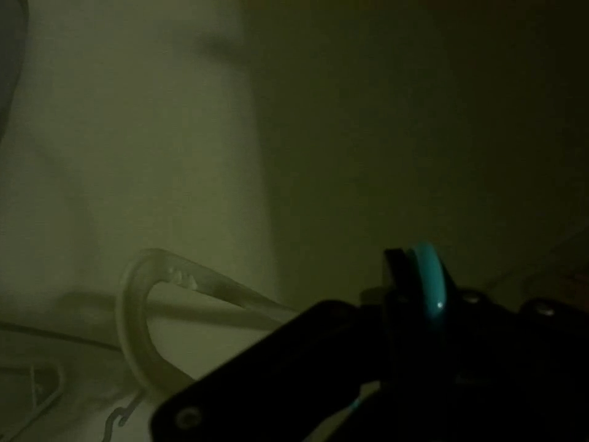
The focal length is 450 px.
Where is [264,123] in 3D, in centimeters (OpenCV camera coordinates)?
(-4.7, -15.9, 74.1)

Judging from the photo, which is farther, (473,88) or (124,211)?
(473,88)

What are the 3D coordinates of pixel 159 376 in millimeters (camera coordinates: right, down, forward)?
(-62, 71, 212)

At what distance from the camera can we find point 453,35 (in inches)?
34.18

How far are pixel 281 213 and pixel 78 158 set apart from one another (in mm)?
301

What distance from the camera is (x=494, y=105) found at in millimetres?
816

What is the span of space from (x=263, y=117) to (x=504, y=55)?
50.9 cm

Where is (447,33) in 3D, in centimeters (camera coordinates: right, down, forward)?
(30.2, -37.1, 86.9)

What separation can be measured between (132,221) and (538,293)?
60.6cm

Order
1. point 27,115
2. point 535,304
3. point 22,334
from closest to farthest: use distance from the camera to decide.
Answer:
point 535,304 → point 22,334 → point 27,115

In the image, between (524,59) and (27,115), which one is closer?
(27,115)

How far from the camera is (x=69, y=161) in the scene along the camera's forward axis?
67.2 centimetres

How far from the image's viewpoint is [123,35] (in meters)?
0.77

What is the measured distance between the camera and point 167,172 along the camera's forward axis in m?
0.69

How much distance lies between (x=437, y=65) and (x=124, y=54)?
1.806 ft

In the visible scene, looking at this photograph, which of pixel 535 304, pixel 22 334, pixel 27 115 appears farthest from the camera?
pixel 27 115

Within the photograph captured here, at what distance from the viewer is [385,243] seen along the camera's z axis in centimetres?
68.1

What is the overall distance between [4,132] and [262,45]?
0.42 metres

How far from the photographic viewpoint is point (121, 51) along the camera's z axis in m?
0.76

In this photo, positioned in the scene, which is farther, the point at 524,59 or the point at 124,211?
the point at 524,59

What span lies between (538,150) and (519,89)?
134 mm

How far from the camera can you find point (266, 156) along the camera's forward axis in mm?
718

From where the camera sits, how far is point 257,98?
0.76 metres
